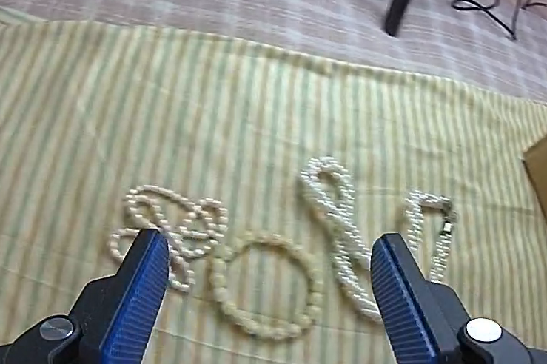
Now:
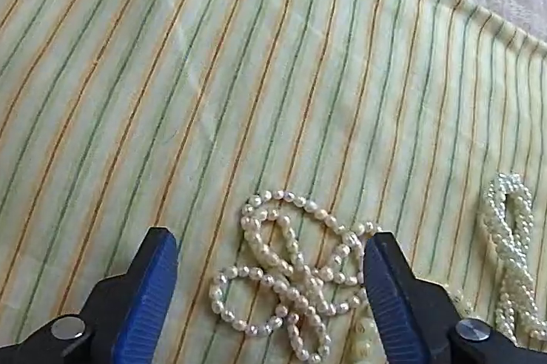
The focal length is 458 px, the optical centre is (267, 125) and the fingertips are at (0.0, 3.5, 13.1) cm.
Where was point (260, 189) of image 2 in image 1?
[135, 185]
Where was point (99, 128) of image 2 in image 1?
[39, 162]
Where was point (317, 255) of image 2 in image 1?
[177, 221]
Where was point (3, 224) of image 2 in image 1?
out of view
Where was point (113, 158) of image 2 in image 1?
[48, 178]
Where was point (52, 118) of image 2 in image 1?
[12, 160]
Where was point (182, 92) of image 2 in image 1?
[84, 137]
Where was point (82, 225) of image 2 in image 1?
[33, 215]
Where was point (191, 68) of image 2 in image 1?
[89, 123]
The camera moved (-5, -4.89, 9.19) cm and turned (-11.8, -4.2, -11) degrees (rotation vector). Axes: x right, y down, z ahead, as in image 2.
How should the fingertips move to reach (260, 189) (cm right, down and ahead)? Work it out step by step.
Same point in image 1: (135, 185)
Lens distortion: small
Without the rotation = (135, 185) rotated by (11.8, 4.2, 11) degrees = (171, 68)
Parallax in y = 68 - 189 = -121 px
Pixels from centre = 68 - 125 = -57 px
Depth = (focal length * move down - pixels from centre * move ahead) / parallax = (458 * (-4.89) - (-57) * 9.19) / (-121) = (-2239.62 - (-523.83)) / (-121) = -1715.79 / (-121) = 14.2 cm
Right of the camera = (x - centre x) * depth / focal length = (260 - 267) * 14.2 / 458 = -0.2 cm
Down from the camera = (y - centre y) * depth / focal length = (189 - 125) * 14.2 / 458 = 2.0 cm
From the fingertips = (right, down, depth) - fingertips = (-0.2, 2.0, 14.2) - (0.0, 3.5, 13.1) = (-0.2, -1.5, 1.1) cm
Between the fingers? maybe
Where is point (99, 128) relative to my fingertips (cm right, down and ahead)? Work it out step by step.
Same point in image 1: (39, 162)
Lens distortion: large, but it has little effect on this depth
Without the rotation = (39, 162) rotated by (11.8, 4.2, 11) degrees = (83, 28)
Parallax in y = 28 - 128 = -100 px
Pixels from centre = 28 - 125 = -97 px
Depth = (focal length * move down - pixels from centre * move ahead) / parallax = (458 * (-4.89) - (-97) * 9.19) / (-100) = (-2239.62 - (-891.43)) / (-100) = -1348.19 / (-100) = 13.5 cm
Right of the camera: about -5.2 cm
Down from the camera: about 0.1 cm
From the fingertips = (right, down, depth) - fingertips = (-5.2, 0.1, 13.5) - (0.0, 3.5, 13.1) = (-5.2, -3.4, 0.4) cm
Between the fingers? no
